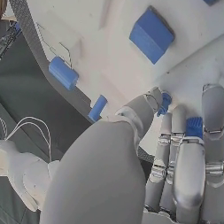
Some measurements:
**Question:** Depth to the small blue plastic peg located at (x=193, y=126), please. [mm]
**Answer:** The small blue plastic peg located at (x=193, y=126) has a depth from the camera of 95 millimetres.

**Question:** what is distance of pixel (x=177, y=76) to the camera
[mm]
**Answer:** From the viewpoint of this photo, pixel (x=177, y=76) is 88 millimetres away.

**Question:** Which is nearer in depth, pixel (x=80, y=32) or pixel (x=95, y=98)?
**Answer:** Of pixel (x=95, y=98) and pixel (x=80, y=32), the one nearer the lens is pixel (x=80, y=32).

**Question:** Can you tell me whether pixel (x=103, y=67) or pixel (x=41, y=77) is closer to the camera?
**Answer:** Between pixel (x=41, y=77) and pixel (x=103, y=67), the nearer to the camera turns out to be pixel (x=103, y=67).

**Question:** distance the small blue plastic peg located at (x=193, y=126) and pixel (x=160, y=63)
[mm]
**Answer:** A string stretched from the small blue plastic peg located at (x=193, y=126) to pixel (x=160, y=63) would measure 56 millimetres.

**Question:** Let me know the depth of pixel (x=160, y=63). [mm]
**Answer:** From where the picture was taken, pixel (x=160, y=63) is about 87 millimetres away.

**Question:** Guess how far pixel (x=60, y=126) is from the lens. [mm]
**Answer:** The distance between the camera and pixel (x=60, y=126) comes out to 1186 millimetres.

